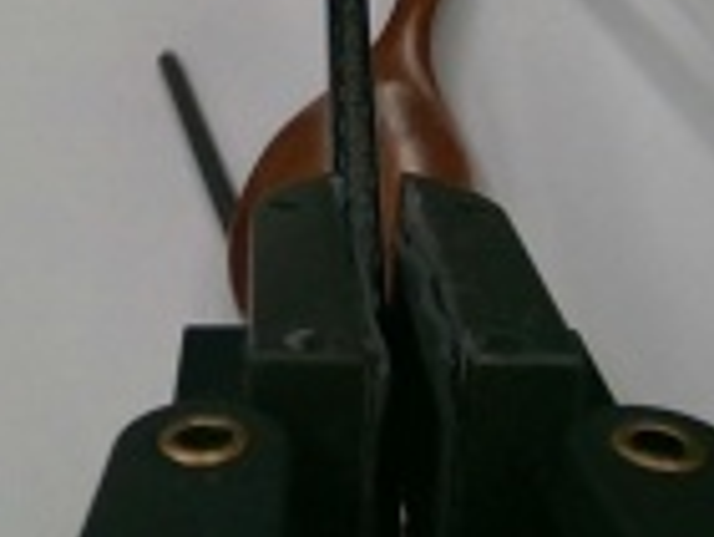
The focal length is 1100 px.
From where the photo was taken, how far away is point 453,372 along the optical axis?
0.07m

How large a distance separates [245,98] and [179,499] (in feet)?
0.56

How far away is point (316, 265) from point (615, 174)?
13.9 cm

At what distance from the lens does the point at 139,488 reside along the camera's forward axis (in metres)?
0.06

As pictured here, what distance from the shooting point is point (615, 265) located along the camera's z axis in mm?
203

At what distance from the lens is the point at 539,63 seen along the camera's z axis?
0.750 ft

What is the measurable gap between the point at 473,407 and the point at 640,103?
162 mm

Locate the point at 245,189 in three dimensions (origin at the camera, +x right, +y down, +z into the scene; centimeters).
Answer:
(-2.1, -1.5, 20.1)

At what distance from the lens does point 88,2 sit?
244 mm

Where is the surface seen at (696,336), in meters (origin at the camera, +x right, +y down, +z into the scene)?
(0.057, 0.011, 0.194)

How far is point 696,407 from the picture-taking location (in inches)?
7.39

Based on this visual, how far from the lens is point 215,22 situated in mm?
239

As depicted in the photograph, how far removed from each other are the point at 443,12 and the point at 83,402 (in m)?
0.11

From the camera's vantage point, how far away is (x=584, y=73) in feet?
0.74

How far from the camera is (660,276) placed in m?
0.20

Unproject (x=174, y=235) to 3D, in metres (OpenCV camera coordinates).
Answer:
(-0.035, -0.006, 0.209)
